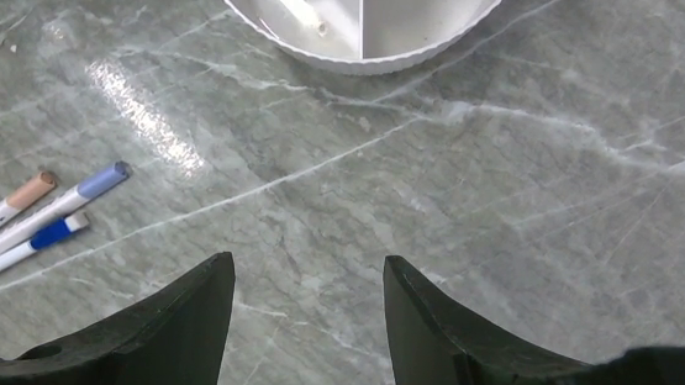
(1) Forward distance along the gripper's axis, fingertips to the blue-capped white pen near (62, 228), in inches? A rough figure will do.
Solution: 4
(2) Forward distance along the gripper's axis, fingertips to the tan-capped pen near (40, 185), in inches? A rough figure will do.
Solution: 5
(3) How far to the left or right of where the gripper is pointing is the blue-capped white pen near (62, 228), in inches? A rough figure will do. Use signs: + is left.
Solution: 6
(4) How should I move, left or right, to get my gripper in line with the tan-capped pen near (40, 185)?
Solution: left
